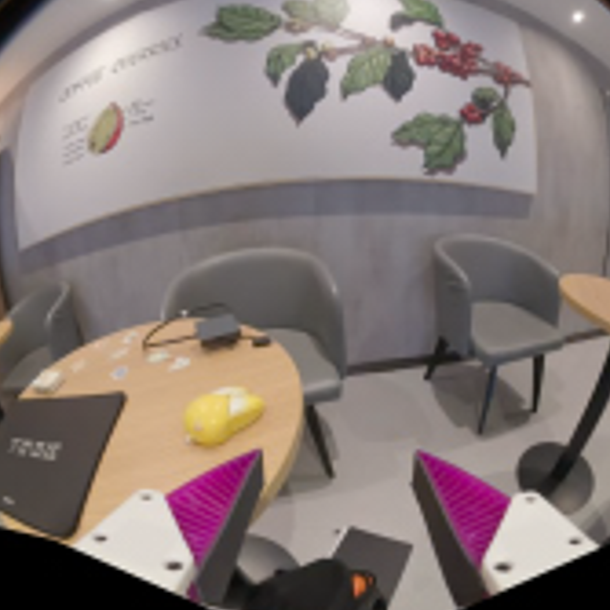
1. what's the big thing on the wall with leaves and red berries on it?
A botanical wall mural or panel
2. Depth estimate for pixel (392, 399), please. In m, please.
I'd say 1.57 m.
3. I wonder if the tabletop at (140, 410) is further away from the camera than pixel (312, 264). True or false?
false
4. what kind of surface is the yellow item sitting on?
A round light-wood table
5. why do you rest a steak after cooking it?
So it keeps more of its juices
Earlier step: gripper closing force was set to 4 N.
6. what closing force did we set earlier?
4 N
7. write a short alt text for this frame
A gripper with magenta-lined fingers faces a round wooden table and grey chairs in a cafe-like room.
